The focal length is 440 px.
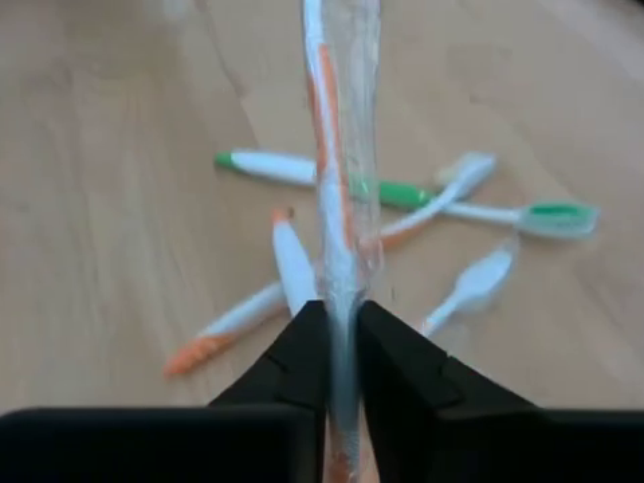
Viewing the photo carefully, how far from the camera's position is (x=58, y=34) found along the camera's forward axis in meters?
0.289

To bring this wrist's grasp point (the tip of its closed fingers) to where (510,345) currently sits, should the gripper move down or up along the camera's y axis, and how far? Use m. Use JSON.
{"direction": "down", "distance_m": 0.024}

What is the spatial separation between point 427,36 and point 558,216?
6.55 inches

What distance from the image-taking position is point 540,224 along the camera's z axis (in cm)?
20.4

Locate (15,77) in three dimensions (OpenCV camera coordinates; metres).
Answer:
(-0.195, -0.104, 0.263)

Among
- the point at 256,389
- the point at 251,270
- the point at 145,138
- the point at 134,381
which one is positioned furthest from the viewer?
the point at 145,138

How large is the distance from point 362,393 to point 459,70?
0.249 m

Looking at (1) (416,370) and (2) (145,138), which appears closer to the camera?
(1) (416,370)

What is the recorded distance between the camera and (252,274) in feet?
0.642

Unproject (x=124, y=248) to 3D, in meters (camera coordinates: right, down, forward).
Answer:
(-0.094, 0.004, 0.200)

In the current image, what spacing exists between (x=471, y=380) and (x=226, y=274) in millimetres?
144

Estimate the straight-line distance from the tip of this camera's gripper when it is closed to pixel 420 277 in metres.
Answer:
0.095

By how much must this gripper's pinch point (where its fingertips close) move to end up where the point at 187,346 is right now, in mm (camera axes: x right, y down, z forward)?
(-60, 24, 65)

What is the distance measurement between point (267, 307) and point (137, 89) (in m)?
0.170

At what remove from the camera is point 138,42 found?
0.942ft

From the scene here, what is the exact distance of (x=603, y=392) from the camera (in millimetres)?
175

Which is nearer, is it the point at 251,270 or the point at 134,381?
the point at 134,381

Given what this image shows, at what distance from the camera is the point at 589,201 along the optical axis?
228 millimetres

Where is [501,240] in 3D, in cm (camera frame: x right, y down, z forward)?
(8.4, 0.0, 21.0)

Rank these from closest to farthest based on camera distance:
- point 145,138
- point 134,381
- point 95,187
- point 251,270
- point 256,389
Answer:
1. point 256,389
2. point 134,381
3. point 251,270
4. point 95,187
5. point 145,138

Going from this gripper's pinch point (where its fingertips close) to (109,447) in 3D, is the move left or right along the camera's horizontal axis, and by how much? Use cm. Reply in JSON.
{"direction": "left", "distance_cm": 2.2}

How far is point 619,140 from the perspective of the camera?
0.253m

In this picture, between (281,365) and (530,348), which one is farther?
(530,348)

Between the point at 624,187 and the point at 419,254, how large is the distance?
122 millimetres

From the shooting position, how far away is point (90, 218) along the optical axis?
0.208 meters

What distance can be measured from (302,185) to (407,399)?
0.546ft

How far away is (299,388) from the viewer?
0.206 feet
